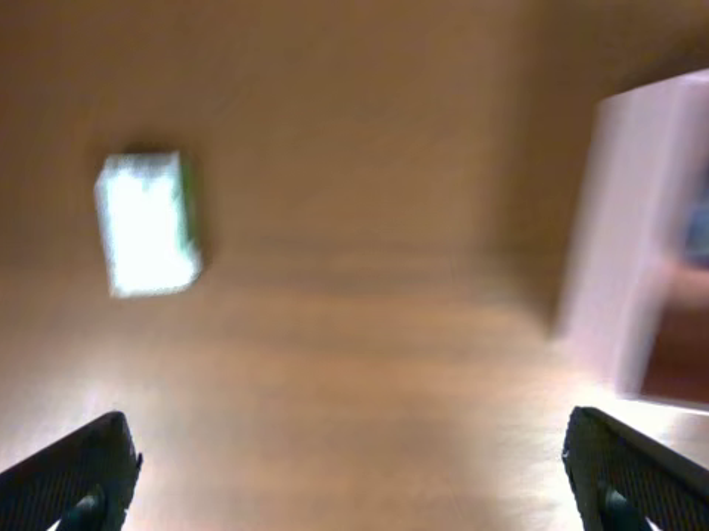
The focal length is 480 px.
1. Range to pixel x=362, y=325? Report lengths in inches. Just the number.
14.8
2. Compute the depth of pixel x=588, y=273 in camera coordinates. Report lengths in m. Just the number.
0.334
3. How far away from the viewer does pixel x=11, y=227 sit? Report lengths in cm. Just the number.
37.1
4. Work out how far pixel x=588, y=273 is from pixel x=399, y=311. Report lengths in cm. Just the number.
13.8
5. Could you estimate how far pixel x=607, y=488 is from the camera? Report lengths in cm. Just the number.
8.1
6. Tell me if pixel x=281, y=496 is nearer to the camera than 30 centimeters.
no
